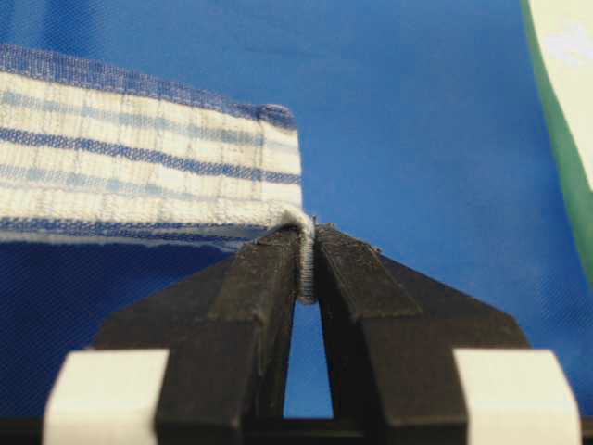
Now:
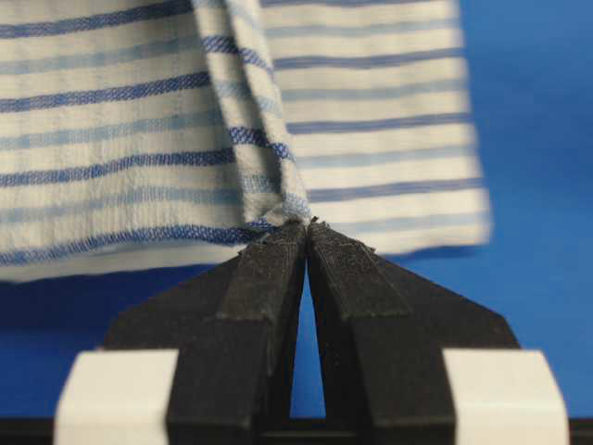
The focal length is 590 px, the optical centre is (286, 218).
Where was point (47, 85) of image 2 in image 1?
out of view
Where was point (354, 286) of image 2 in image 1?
on the gripper
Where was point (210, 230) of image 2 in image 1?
moved
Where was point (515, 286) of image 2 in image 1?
out of view
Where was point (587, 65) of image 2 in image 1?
hidden
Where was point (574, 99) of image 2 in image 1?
hidden
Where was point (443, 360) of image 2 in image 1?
on the gripper
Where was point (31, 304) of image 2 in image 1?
out of view
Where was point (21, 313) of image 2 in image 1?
out of view
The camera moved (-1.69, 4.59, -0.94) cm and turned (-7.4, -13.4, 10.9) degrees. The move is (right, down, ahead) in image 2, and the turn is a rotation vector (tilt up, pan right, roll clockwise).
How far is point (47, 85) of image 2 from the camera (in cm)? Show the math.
In image 1: out of view, so can't triangulate
Depth ≈ 21.3 cm
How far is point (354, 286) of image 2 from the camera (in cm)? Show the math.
In image 1: it moves with the camera, so can't triangulate
Depth ≈ 9.9 cm
